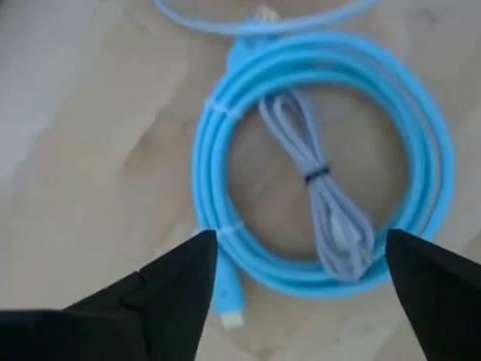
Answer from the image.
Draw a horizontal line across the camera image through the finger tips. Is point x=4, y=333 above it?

no

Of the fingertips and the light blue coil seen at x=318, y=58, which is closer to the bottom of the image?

the fingertips

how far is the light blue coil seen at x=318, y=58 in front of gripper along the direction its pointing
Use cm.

7.3 cm

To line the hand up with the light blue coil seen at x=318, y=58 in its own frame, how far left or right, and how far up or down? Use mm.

13 mm right, then 59 mm up

